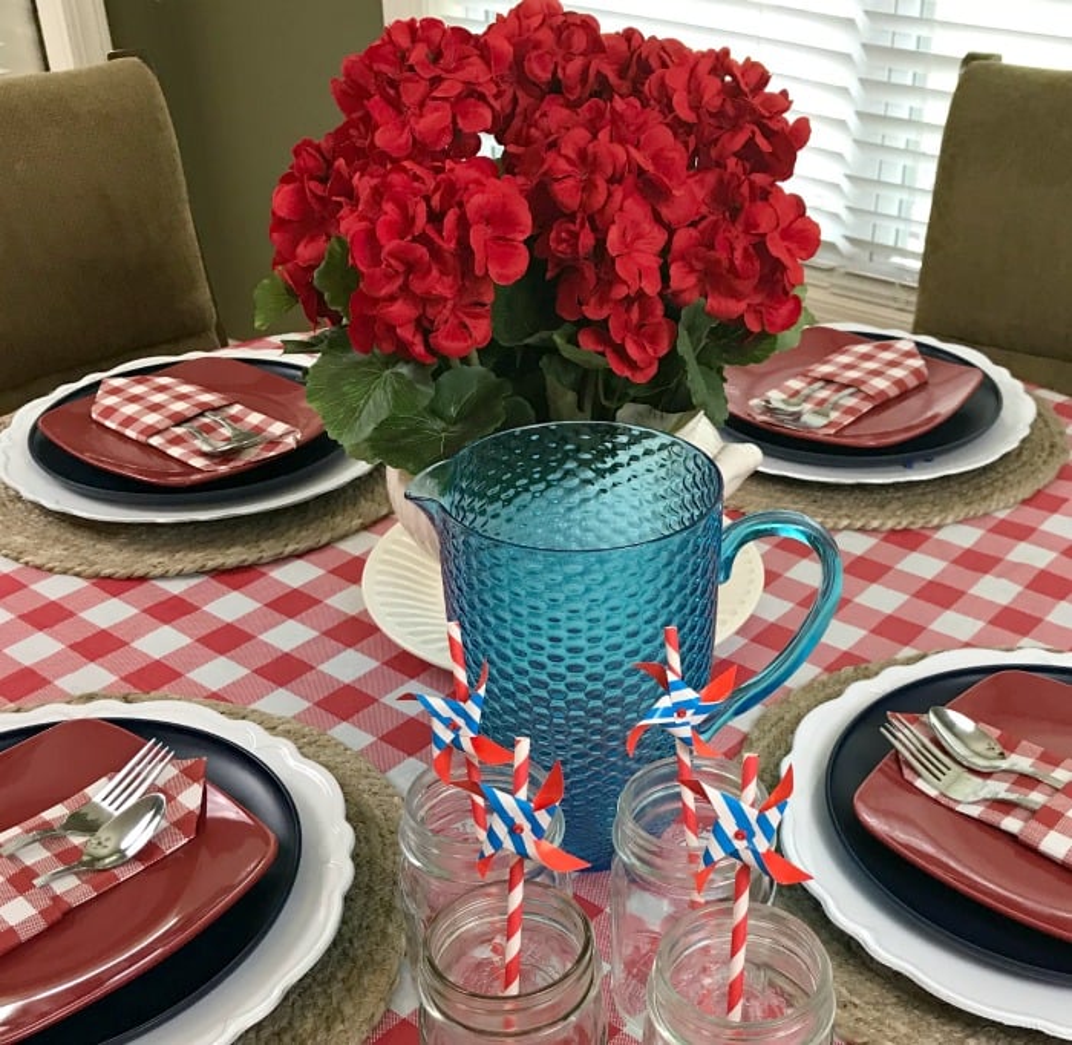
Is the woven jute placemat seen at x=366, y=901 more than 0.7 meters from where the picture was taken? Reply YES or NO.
YES
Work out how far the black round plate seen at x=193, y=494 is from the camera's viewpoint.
Maybe 1.5 meters.
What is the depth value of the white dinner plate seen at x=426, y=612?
Roughly 1.4 meters.
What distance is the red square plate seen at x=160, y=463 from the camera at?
1.5 meters, roughly.
